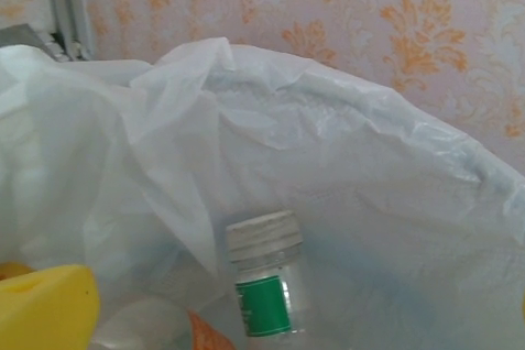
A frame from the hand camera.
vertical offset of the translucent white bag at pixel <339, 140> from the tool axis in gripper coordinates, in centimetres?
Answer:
2.3 cm down
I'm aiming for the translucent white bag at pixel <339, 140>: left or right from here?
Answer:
right
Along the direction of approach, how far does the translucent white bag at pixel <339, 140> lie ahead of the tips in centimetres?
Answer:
11.0 cm
